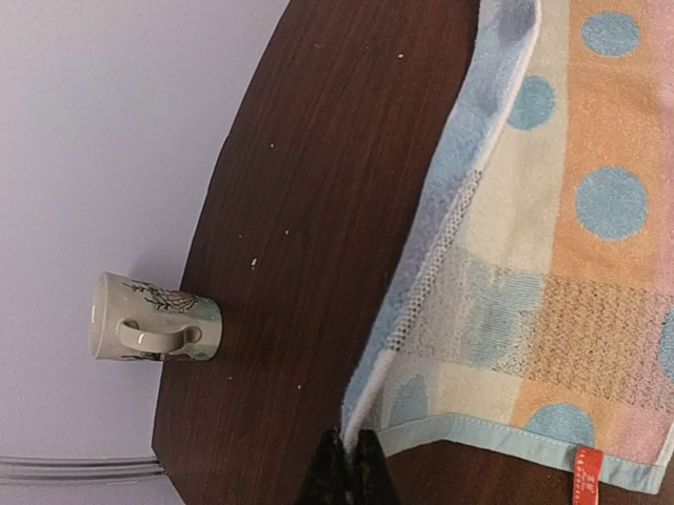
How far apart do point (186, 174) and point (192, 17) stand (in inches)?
9.14

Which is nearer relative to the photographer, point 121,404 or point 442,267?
point 442,267

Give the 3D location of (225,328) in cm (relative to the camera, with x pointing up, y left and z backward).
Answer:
(-7.3, 13.4, -37.4)

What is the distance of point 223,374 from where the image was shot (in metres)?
0.360

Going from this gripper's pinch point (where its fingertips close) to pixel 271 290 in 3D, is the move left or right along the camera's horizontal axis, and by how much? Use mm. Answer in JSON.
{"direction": "left", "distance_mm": 73}

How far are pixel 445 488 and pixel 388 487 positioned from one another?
164 mm

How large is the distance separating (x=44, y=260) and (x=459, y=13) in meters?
0.533

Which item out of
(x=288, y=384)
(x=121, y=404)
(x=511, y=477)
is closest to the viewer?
(x=511, y=477)

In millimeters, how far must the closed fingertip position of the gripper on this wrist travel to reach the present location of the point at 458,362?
127

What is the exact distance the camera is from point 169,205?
0.443 metres

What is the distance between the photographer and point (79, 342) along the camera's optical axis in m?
0.382

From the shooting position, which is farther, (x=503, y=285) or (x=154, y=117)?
(x=154, y=117)

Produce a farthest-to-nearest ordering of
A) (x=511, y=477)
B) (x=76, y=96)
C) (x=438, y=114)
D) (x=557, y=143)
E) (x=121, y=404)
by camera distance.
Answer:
(x=121, y=404) → (x=76, y=96) → (x=438, y=114) → (x=557, y=143) → (x=511, y=477)

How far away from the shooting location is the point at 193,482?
371 millimetres

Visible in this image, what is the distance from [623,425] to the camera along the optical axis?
13.1 cm

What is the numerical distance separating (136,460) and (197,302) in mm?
353

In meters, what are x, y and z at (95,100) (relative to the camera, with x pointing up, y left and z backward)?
(0.203, 0.313, -0.334)

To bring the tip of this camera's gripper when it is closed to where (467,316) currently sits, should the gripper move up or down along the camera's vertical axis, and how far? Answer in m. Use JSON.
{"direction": "up", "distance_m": 0.021}

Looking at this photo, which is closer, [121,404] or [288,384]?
[288,384]

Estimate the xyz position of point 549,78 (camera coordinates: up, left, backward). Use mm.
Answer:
(126, -138, -192)

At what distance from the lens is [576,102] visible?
7.01 inches

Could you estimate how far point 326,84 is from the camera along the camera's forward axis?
0.349 metres

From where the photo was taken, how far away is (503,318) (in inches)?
7.50

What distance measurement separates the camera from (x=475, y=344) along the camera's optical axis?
0.197 metres

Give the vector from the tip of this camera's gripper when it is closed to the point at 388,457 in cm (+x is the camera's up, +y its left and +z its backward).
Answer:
(-8.0, -2.7, -12.5)

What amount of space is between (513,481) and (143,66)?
56.5 cm

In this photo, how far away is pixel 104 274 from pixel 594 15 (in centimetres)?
48.0
